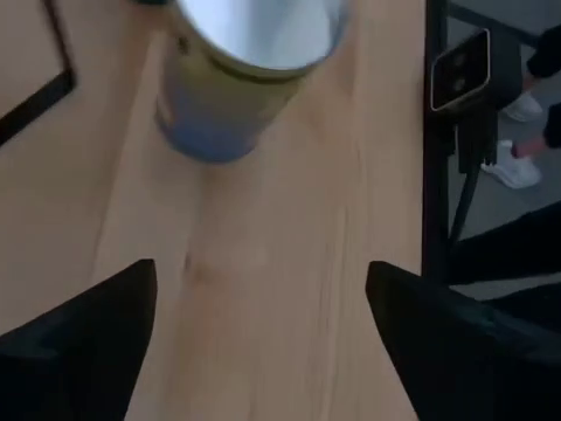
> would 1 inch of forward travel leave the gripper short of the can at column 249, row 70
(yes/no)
yes
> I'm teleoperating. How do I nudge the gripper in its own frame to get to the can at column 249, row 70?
left: 0.5 centimeters, up: 5.7 centimeters, forward: 5.4 centimeters
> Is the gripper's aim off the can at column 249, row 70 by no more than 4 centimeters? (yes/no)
no
